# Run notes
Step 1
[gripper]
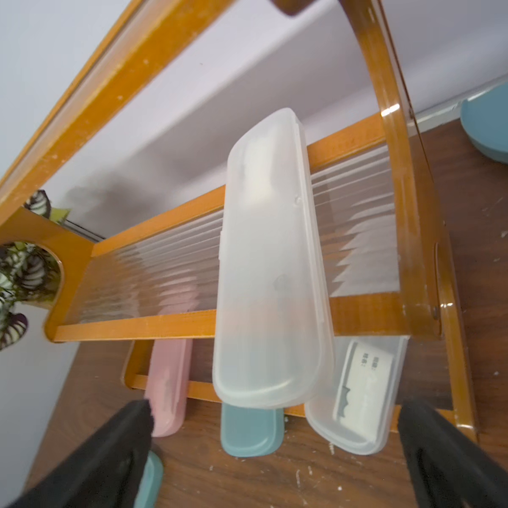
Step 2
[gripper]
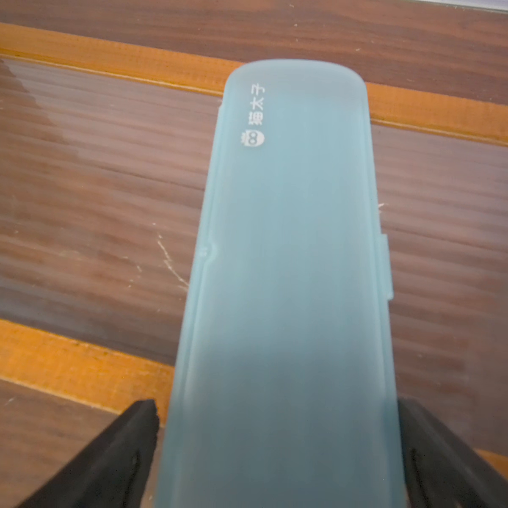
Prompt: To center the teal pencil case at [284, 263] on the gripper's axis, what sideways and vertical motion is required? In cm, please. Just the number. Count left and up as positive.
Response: [-0.9, +3.3]

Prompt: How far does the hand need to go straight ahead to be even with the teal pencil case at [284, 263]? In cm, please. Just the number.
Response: 4.0

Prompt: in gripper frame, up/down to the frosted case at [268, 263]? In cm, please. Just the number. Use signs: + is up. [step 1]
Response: +0.7

